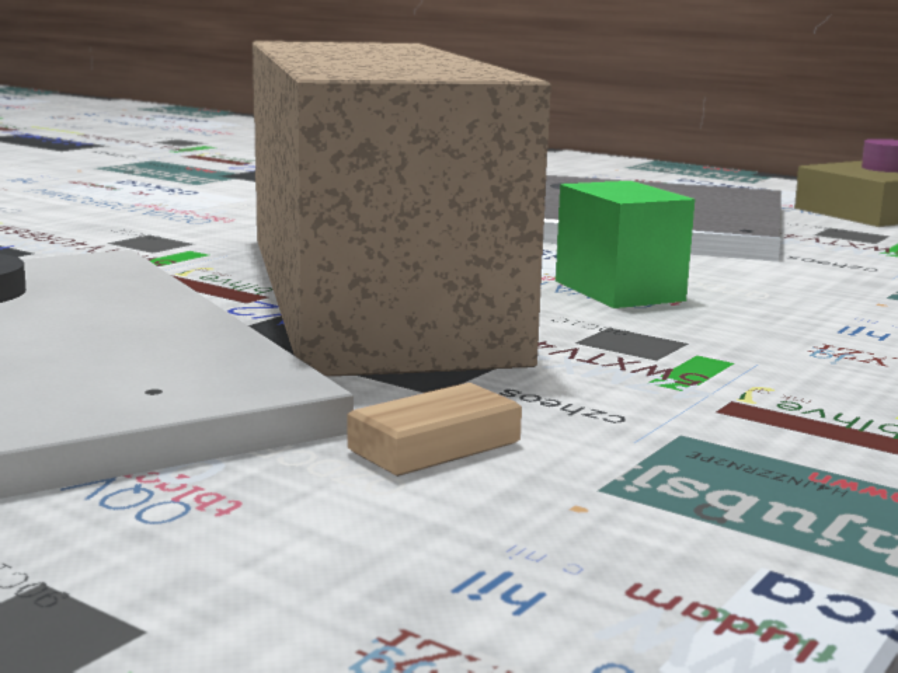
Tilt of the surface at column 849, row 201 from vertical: 0°
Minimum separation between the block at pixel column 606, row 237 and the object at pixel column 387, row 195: 0.035 m
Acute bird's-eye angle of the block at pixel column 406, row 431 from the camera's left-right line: 39°
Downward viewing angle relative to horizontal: 17°
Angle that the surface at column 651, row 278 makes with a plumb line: 0°
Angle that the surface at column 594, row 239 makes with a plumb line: 0°
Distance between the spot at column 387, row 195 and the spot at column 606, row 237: 0.110 m
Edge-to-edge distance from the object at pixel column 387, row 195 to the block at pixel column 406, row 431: 0.038 m
